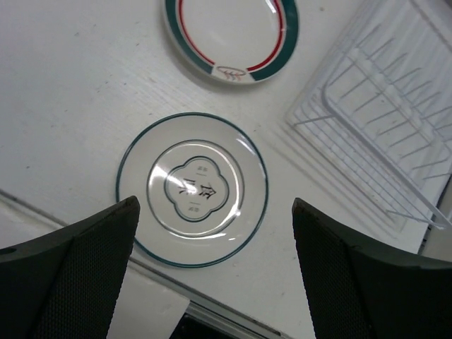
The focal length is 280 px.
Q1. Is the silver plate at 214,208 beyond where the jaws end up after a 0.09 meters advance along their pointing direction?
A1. yes

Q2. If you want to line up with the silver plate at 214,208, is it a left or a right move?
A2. left

